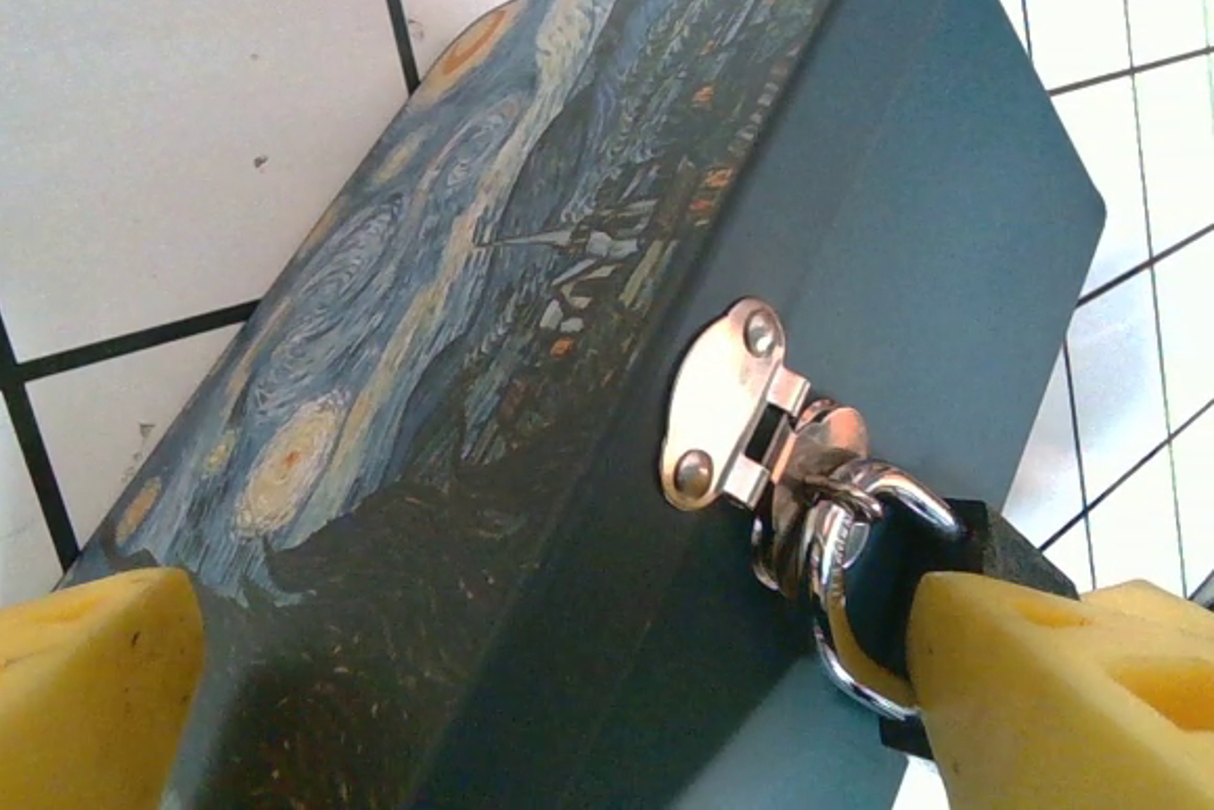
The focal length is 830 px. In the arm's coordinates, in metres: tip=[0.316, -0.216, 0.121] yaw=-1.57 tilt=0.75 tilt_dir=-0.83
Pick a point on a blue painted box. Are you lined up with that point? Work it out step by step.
Blue painted box: pixel (503, 329)
Where the gripper would land if it went straight down: (552, 614)
Gap right in the picture ≈ 0.000 m
Gap up in the picture ≈ 0.032 m
Picture right, in the arm's axes = (cos(yaw), sin(yaw)) = (cos(-1.57), sin(-1.57)) = (0.001, -1.000)
Picture up, in the arm's axes = (-sin(yaw), cos(yaw)) = (1.000, 0.001)
Move = gap right × picture right + gap up × picture up = 0.000 × (0.001, -1.000) + 0.032 × (1.000, 0.001) = (0.032, 0.000) m
Goal = tip + move = (0.316, -0.216) + (0.032, 0.000) = (0.348, -0.216) m
Distance to move = √(0.032² + 0.000²) = 0.032 m
Lined up (within 0.02 m)? 0.032 ≥ 0.02, so no
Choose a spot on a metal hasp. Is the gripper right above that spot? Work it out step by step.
Metal hasp: pixel (729, 405)
Where the gripper would land if it went straight down: (552, 614)
Gap right in the picture ≈ 0.010 m
Gap up in the picture ≈ 0.024 m
Picture right, in the arm's axes = (cos(yaw), sin(yaw)) = (cos(-1.57), sin(-1.57)) = (0.001, -1.000)
Picture up, in the arm's axes = (-sin(yaw), cos(yaw)) = (1.000, 0.001)
Move = gap right × picture right + gap up × picture up = 0.010 × (0.001, -1.000) + 0.024 × (1.000, 0.001) = (0.024, -0.010) m
Goal = tip + move = (0.316, -0.216) + (0.024, -0.010) = (0.340, -0.226) m
Distance to move = √(0.024² + (-0.010)²) = 0.026 m
Lined up (within 0.02 m)? 0.026 ≥ 0.02, so no
